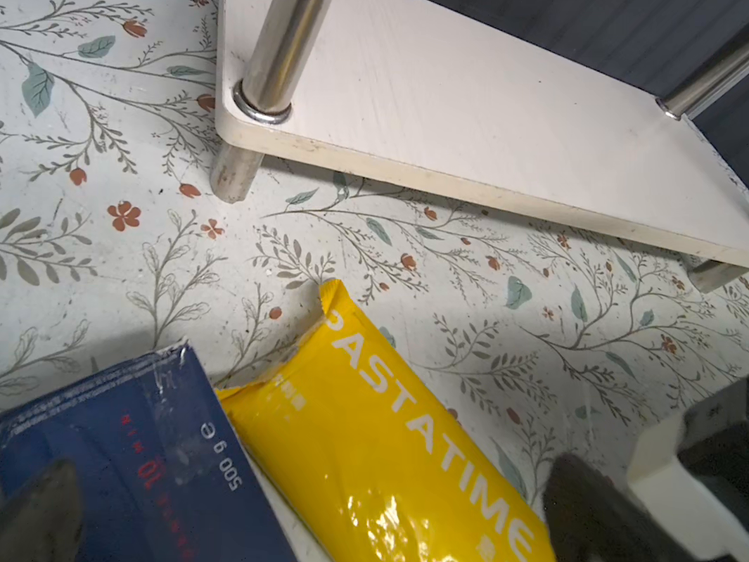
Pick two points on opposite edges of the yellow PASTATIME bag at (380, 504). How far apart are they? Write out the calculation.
Physical size ~ 7.6 cm
Edges: (327, 549), (464, 433)
Size in pixels = sqrt((464 - 327)**2 + (549 - 433)**2) = 180 px
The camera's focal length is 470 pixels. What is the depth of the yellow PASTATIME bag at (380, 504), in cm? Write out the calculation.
Distance from the camera = focal length * physical size / size in pixels = 470 * 7.6 / 180 = 19.8 cm
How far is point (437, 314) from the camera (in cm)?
29.3
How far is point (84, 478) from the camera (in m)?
0.145
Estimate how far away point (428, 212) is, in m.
0.347
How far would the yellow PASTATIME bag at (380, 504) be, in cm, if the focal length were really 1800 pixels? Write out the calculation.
Distance from the camera = focal length * physical size / size in pixels = 1800 * 7.6 / 180 = 76.0 cm
